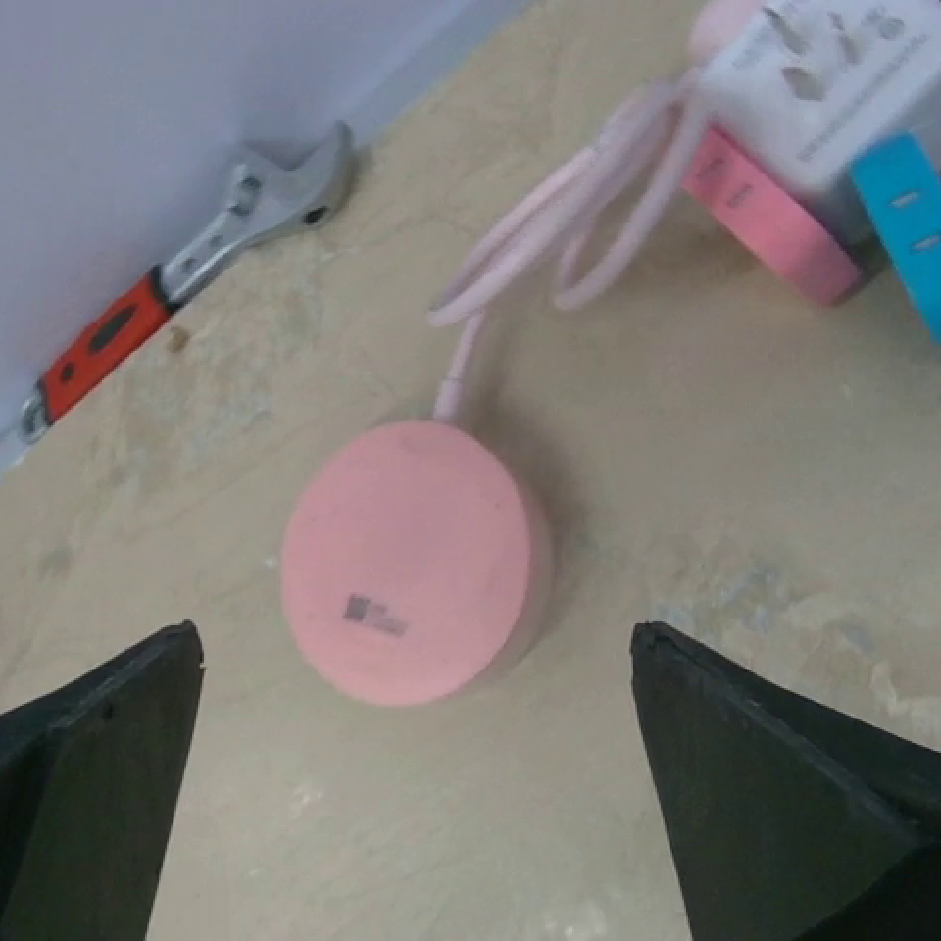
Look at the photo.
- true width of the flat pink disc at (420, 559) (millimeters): 100
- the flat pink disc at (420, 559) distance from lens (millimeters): 297
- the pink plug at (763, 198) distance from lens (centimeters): 22.8
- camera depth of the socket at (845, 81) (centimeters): 22.3
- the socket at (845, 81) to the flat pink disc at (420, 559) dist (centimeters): 19.0
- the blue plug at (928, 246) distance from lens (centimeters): 20.4
